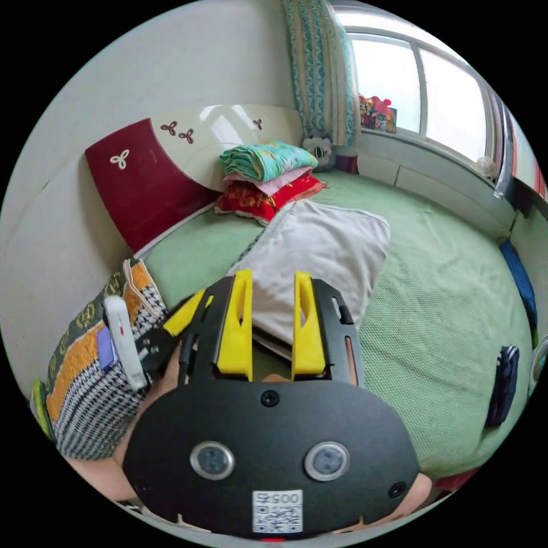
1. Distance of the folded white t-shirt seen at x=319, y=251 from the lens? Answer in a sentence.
The camera is separated from the folded white t-shirt seen at x=319, y=251 by 31.5 centimeters.
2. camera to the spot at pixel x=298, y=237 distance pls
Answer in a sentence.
The distance between the lens and the spot at pixel x=298, y=237 is 33.9 centimeters.
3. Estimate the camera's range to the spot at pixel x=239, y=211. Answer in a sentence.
Looking through the camera, the spot at pixel x=239, y=211 is about 73.2 centimeters away.
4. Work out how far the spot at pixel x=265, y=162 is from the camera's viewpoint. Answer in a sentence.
The range from the camera to the spot at pixel x=265, y=162 is 58.9 centimeters.
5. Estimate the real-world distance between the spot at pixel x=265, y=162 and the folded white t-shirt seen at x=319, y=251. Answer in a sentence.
The segment joining the spot at pixel x=265, y=162 and the folded white t-shirt seen at x=319, y=251 has a length of 53.6 centimeters.
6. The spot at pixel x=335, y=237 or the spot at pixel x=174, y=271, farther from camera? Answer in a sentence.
Between the spot at pixel x=335, y=237 and the spot at pixel x=174, y=271, the greater distance from the camera belongs to the spot at pixel x=174, y=271.
